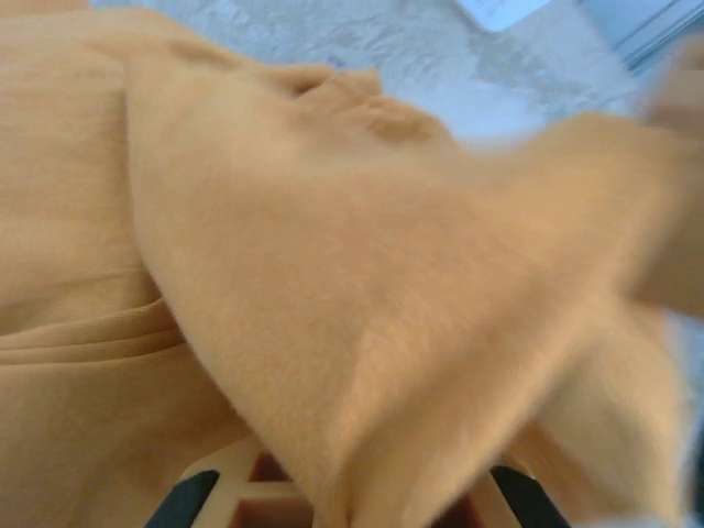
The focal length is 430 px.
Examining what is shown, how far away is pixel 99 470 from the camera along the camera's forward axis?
0.096 m

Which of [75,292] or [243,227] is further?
[75,292]

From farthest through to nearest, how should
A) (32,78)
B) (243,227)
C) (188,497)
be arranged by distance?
(32,78) → (243,227) → (188,497)

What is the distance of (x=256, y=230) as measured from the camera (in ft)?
0.253

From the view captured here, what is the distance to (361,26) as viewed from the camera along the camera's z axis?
30.9 cm

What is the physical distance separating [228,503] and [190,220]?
5.2 centimetres

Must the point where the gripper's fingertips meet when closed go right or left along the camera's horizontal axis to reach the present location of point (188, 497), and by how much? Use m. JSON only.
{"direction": "left", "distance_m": 0.022}

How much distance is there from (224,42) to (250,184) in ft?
0.698

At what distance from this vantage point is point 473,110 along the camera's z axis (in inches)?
13.14

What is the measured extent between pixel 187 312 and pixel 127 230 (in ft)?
0.162

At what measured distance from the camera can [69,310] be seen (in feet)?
0.342

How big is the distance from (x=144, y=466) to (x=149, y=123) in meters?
0.084

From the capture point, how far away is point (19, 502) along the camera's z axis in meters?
0.088

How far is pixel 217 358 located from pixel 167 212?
35 mm

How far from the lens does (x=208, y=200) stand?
3.34 inches

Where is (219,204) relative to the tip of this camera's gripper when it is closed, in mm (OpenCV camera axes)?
(-26, -45, -11)

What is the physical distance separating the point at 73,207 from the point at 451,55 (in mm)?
318

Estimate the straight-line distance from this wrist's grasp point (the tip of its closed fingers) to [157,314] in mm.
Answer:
54

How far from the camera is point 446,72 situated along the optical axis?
13.17 inches

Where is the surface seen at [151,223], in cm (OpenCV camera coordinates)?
(-4.3, -0.8, 9.4)

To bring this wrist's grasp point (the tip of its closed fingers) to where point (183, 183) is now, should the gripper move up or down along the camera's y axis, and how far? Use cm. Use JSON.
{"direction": "up", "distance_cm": 5.1}

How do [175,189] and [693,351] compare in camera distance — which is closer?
[175,189]

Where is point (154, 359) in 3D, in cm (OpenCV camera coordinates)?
(-4.7, 2.4, 10.4)

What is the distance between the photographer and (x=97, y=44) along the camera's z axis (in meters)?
0.137

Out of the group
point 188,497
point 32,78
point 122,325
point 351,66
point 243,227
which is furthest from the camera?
point 351,66

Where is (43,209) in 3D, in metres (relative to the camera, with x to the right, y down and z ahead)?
(-0.079, -0.013, 0.110)

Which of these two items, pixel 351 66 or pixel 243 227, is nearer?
pixel 243 227
